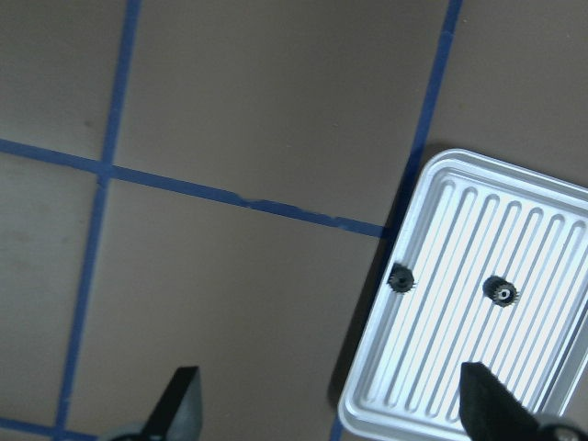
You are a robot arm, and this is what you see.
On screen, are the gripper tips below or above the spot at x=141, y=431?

The gripper tips appear above the spot at x=141, y=431 in the picture.

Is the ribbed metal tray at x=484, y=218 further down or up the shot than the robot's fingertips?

The ribbed metal tray at x=484, y=218 is further up in the shot.

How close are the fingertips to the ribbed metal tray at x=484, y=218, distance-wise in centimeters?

The gap is 25.1 centimeters.

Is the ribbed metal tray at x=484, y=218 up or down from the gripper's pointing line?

The gripper should go up.

